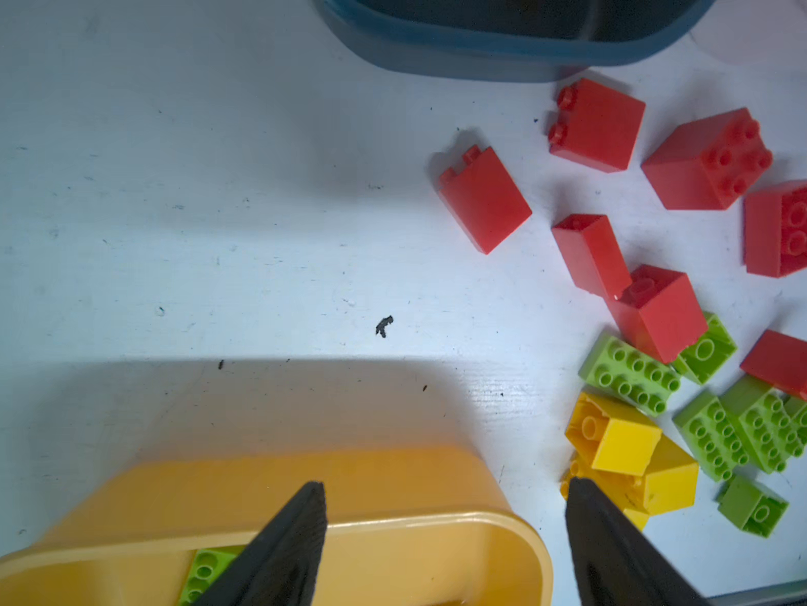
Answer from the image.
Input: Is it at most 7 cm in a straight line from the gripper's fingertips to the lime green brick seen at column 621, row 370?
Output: No.
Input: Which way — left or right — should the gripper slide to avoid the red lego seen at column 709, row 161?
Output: Left.
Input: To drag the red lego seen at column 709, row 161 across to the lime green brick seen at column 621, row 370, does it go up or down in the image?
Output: Down.
